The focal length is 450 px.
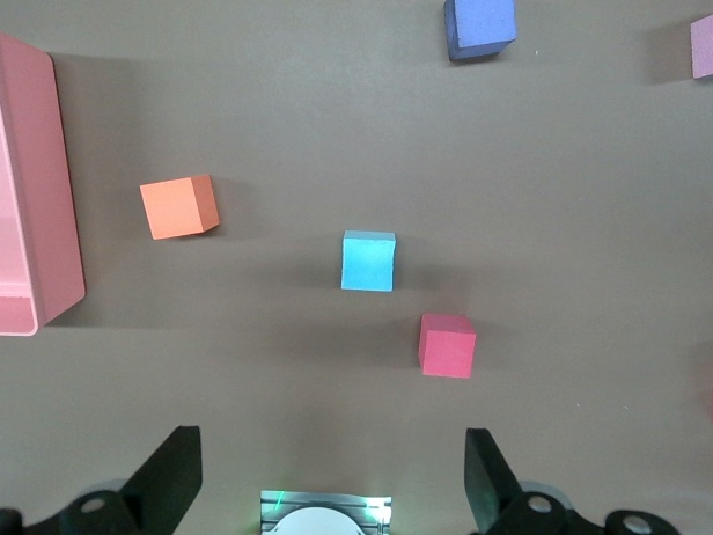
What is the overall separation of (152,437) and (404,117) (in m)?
0.56

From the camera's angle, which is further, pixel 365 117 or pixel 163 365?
pixel 163 365

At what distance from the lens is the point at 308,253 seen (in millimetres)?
571

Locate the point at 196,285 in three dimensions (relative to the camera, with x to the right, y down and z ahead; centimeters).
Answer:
(-20.9, 2.3, 58.7)

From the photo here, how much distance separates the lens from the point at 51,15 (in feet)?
1.67

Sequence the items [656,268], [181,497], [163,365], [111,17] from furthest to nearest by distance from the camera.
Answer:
[163,365] → [656,268] → [111,17] → [181,497]

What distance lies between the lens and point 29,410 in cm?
64.4

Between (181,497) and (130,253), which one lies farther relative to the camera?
(130,253)

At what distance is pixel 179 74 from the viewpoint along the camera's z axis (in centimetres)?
52.1

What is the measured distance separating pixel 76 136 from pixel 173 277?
20.3cm

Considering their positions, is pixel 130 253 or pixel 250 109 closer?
pixel 250 109

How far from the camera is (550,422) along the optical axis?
0.62 meters

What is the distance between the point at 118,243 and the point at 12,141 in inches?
6.35

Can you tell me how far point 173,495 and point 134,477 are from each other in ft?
0.06

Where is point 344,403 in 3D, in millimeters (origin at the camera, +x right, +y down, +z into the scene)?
(-17, 189, 623)

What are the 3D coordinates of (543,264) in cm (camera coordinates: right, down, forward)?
(23.8, -0.4, 56.5)

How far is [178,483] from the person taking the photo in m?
0.13

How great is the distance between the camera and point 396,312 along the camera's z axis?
587 millimetres

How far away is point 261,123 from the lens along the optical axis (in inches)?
20.96

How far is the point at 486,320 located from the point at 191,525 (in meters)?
0.55

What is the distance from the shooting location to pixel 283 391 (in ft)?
2.04

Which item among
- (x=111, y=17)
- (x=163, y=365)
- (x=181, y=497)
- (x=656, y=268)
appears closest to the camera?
(x=181, y=497)

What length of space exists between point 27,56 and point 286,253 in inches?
13.57
